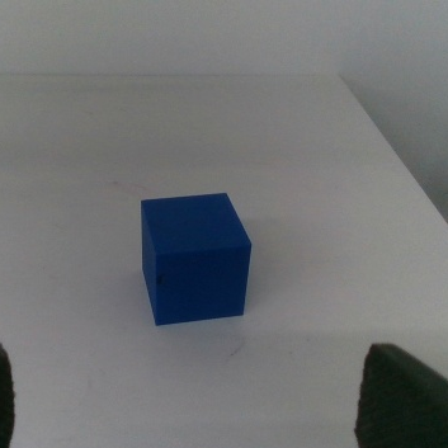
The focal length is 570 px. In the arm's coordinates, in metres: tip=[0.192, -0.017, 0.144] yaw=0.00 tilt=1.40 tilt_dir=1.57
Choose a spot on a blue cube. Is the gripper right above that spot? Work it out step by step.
Blue cube: at (197, 245)
Where the gripper would land: below the picture
Offset right in the picture ≈ 0.013 m
Offset up in the picture ≈ 0.159 m
Picture right, in the arm's axes = (cos(yaw), sin(yaw)) = (cos(0.00), sin(0.00)) = (1.000, 0.000)
Picture up, in the arm's axes = (-sin(yaw), cos(yaw)) = (0.000, 1.000)
Move = offset right × picture right + offset up × picture up = 0.013 × (1.000, 0.000) + 0.159 × (0.000, 1.000) = (0.013, 0.159) m
Goal = tip + move = (0.192, -0.017) + (0.013, 0.159) = (0.205, 0.142) m
Length of the move = √(0.013² + 0.159²) = 0.160 m
Lined up (within 0.02 m)? 0.160 ≥ 0.02, so no
